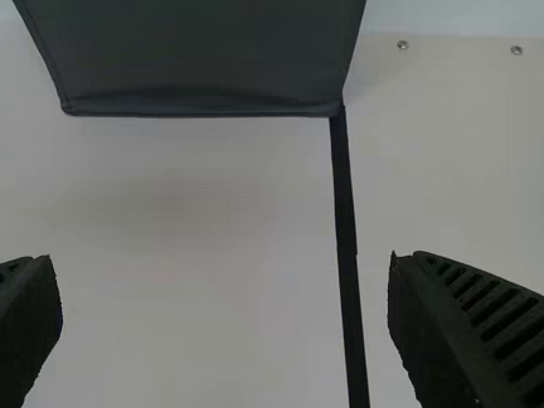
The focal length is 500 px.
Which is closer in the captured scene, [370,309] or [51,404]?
[51,404]

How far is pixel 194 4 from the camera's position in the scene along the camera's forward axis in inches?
16.08

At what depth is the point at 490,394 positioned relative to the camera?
0.234 feet

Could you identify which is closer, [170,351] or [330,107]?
[170,351]

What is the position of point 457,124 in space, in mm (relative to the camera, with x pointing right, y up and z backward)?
(205, 88, -558)

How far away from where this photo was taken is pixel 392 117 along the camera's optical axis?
21.85 inches

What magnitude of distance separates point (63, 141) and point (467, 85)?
1.493 feet

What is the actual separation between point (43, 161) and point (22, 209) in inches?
2.21

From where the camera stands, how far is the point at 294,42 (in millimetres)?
456

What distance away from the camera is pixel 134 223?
47.1 cm

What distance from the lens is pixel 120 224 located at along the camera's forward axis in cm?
46.9

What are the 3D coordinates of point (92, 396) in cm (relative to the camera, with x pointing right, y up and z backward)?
(-14.8, -15.8, -39.3)

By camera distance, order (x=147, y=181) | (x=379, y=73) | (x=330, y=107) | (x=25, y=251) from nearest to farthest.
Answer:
(x=25, y=251)
(x=147, y=181)
(x=330, y=107)
(x=379, y=73)

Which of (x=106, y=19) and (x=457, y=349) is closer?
(x=457, y=349)

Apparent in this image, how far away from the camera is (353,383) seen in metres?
0.414

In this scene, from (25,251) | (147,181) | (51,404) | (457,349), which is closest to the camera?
(457,349)

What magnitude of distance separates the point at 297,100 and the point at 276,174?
0.085 m

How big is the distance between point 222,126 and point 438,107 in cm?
24.4

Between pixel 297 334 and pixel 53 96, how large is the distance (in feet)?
1.194

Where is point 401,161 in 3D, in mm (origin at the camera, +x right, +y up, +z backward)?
(136, 44, -528)

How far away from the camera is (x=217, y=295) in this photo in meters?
0.443

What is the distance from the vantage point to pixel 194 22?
425 millimetres

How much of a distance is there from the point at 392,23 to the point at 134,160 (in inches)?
13.68
